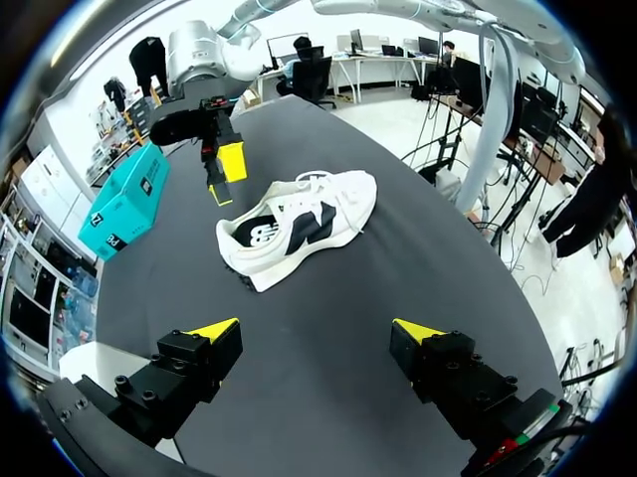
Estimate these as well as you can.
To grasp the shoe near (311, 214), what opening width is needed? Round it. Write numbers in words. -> twelve centimetres
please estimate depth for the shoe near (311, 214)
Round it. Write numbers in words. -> twenty-nine centimetres
